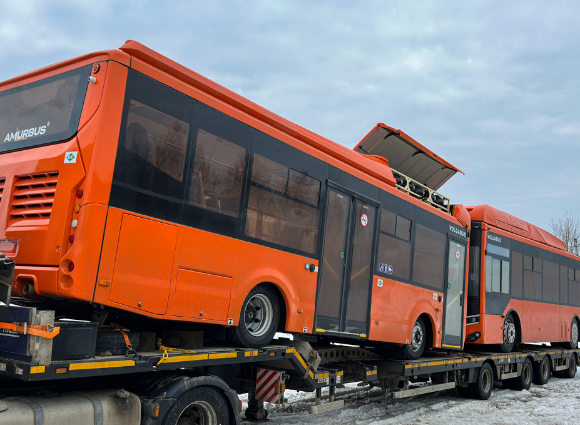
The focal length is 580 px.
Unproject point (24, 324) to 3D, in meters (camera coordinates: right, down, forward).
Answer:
(-2.05, 0.86, 4.53)

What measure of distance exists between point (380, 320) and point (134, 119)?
523 cm

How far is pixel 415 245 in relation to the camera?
9.95 meters

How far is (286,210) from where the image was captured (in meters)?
6.95

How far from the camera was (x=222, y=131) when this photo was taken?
608 cm

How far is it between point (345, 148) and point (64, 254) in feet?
15.7

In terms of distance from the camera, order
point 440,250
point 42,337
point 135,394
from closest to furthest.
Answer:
1. point 42,337
2. point 135,394
3. point 440,250

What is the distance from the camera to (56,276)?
473 centimetres

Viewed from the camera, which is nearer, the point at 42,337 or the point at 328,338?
the point at 42,337

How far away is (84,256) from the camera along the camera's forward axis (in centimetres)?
471

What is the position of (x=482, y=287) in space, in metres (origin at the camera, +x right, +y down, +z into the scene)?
(4.12, 1.61, 12.30)

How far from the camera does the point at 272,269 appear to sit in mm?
6613

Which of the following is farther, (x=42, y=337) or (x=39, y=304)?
(x=39, y=304)

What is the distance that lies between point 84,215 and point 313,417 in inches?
216

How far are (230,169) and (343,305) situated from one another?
9.36 ft

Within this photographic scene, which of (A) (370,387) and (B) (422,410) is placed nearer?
(B) (422,410)

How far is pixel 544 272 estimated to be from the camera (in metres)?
15.3

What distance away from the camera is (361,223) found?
845 cm

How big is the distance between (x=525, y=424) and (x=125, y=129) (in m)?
7.36

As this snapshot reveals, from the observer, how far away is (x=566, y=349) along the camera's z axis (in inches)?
679

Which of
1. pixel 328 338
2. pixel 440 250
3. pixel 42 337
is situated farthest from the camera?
pixel 440 250

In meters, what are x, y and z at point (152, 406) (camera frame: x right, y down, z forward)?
(-1.22, 1.72, 5.17)

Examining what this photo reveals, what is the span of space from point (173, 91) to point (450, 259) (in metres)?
7.41
